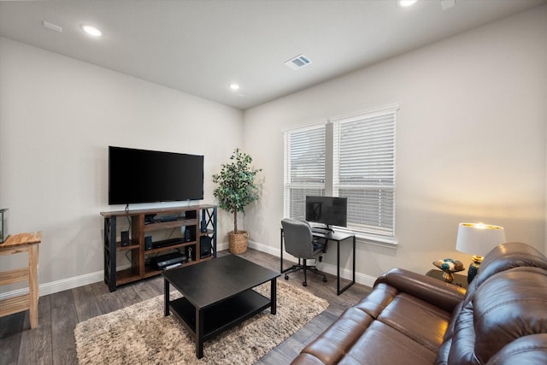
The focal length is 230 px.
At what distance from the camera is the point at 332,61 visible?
2.87 m

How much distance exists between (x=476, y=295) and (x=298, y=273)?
8.33ft

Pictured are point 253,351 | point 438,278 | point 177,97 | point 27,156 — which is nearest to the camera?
point 253,351

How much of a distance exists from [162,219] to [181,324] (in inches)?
67.6

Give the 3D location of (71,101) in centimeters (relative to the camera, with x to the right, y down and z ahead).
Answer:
(-255, -102, 285)

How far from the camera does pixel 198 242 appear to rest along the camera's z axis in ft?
11.8

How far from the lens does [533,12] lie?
201cm

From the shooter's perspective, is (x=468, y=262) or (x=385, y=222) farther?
(x=385, y=222)

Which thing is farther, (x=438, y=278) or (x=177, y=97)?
(x=177, y=97)

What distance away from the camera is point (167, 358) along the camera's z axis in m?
1.73

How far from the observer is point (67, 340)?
193 centimetres

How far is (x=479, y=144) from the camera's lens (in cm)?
225

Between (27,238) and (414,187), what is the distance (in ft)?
13.4

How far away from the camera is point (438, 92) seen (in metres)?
2.48

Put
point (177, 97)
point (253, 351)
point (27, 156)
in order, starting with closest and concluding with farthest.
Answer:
point (253, 351), point (27, 156), point (177, 97)

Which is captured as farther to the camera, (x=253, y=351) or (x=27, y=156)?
(x=27, y=156)

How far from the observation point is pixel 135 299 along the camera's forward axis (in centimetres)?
261

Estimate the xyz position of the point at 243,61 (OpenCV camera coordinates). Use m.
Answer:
(-0.39, -1.55, 2.90)

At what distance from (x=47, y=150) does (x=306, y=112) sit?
3483 millimetres

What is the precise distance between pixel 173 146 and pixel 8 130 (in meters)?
1.80

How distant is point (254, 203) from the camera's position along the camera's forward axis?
4652mm

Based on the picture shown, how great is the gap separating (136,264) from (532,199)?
14.7ft

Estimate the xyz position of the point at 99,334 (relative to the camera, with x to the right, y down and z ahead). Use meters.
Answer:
(-1.53, 1.34, 1.98)
